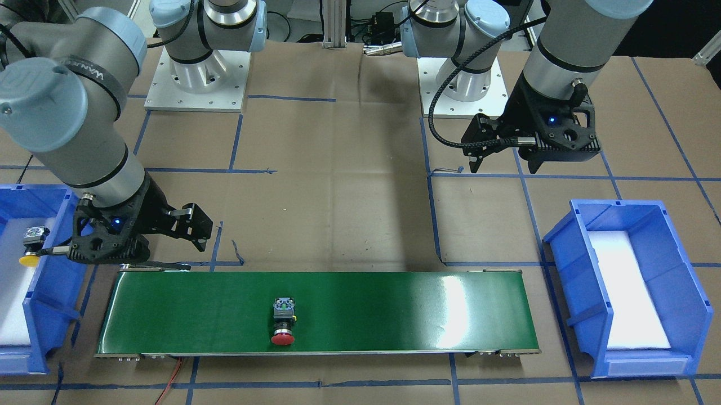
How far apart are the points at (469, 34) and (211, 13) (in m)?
0.597
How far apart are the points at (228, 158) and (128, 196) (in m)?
0.543
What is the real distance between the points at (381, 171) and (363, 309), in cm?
37.4
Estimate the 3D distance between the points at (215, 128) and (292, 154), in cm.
22.1
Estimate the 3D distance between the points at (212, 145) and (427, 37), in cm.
59.2
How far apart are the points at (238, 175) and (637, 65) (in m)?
1.248
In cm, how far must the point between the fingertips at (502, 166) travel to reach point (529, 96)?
16.5
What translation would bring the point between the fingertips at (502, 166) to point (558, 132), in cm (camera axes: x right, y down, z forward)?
-0.2, -2.0, -17.4
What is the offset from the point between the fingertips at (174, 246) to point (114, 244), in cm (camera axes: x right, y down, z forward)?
1.8, -2.1, -17.8
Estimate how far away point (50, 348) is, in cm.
72.0
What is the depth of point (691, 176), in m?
1.031
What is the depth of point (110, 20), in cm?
43.6
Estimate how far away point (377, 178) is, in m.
0.976
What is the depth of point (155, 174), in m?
0.947
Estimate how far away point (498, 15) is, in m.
0.939
